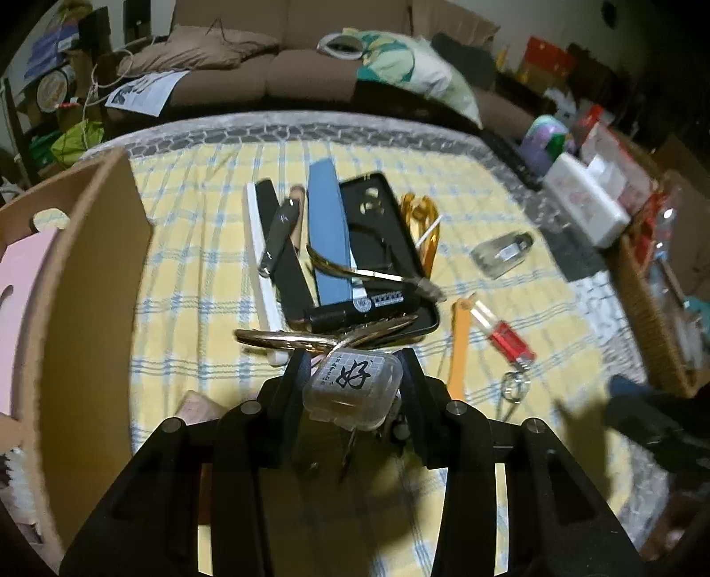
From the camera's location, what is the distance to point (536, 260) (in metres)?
0.269

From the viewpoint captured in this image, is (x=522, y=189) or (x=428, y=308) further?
(x=522, y=189)

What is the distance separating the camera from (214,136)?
0.312m

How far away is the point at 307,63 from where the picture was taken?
26.96 inches

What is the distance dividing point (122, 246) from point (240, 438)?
16.5 centimetres

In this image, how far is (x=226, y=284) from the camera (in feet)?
0.611

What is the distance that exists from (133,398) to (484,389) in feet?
0.798

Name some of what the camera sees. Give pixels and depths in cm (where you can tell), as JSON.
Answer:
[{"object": "cardboard box", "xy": [89, 311]}, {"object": "yellow checked cloth", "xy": [200, 275], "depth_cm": 18.3}, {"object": "small clear plastic box", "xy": [353, 389]}, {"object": "sofa", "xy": [266, 67], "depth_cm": 65.3}, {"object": "black phone case", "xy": [377, 250], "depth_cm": 20.9}, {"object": "blue file", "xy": [329, 235], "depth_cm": 20.0}]

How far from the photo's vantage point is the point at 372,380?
100mm

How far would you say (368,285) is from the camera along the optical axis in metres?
0.187

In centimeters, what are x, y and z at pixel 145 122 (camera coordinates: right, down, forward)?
(-68.3, -53.7, 58.3)

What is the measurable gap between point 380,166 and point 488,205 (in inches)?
5.85

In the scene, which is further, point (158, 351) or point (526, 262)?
point (526, 262)

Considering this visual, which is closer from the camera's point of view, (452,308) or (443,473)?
(443,473)

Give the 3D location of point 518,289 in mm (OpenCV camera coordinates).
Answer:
(164, 4, 238)

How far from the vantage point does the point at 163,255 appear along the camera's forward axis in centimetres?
18.5

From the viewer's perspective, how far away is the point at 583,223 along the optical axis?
1.073 ft

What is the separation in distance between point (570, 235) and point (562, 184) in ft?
0.326
